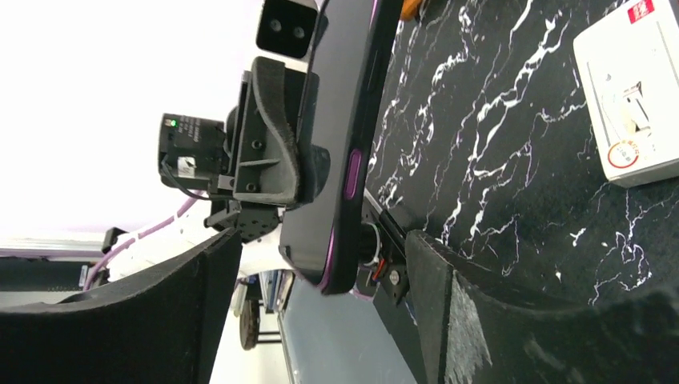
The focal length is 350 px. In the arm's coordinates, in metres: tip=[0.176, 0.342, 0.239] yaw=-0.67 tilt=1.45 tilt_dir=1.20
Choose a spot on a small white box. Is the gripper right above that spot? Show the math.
Small white box: pixel (632, 96)
Where the gripper would land: (321, 236)
Offset right in the image ≈ 0.048 m
Offset up in the image ≈ 0.094 m
Image right, in the arm's axes = (cos(yaw), sin(yaw)) = (cos(-0.67), sin(-0.67)) = (0.784, -0.621)
Image up, in the arm's axes = (-sin(yaw), cos(yaw)) = (0.621, 0.784)
Move = offset right · image right + offset up · image up = 0.048 · (0.784, -0.621) + 0.094 · (0.621, 0.784) = (0.096, 0.044) m
Goal = tip + move = (0.176, 0.342) + (0.096, 0.044) = (0.272, 0.386) m
Distance to move = √(0.096² + 0.044²) = 0.106 m
Lined up (within 0.02 m)? 0.106 ≥ 0.02, so no
